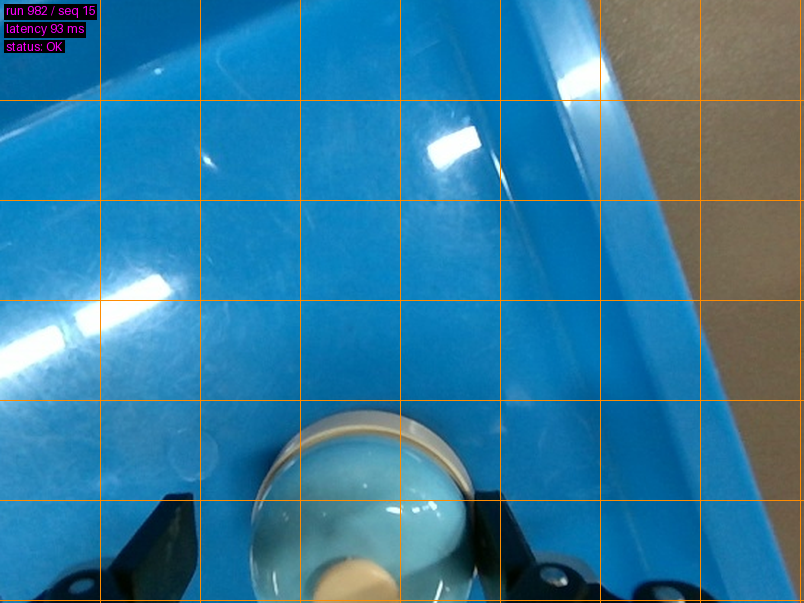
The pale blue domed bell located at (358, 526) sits 133 mm from the camera.
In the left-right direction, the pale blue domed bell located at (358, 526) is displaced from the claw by 8 mm right.
